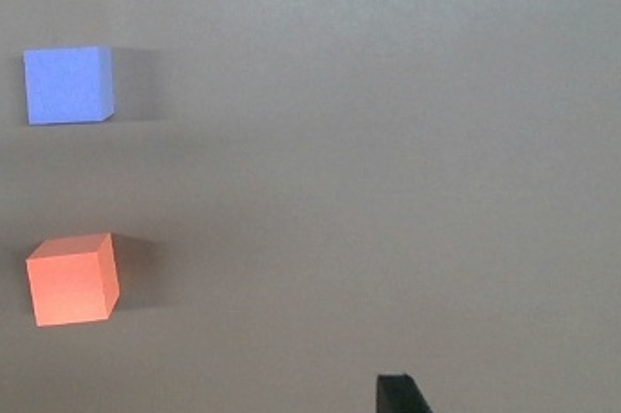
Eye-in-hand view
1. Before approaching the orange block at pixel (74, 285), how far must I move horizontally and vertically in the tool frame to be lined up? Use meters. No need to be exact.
To center the orange block at pixel (74, 285) on the tool axis, the gripper moves 0.11m left and 0.12m down.
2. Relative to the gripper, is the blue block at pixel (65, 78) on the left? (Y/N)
Y.
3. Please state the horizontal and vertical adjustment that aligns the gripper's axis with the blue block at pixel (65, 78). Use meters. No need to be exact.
The sideways and vertical offset from the gripper's axis to the blue block at pixel (65, 78) is 0.11m left and 0.06m up.
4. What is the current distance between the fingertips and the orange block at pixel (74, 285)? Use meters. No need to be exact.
The fingertips are 0.44m from the orange block at pixel (74, 285).
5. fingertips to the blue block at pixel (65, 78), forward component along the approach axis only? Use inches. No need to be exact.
16in along the approach axis.
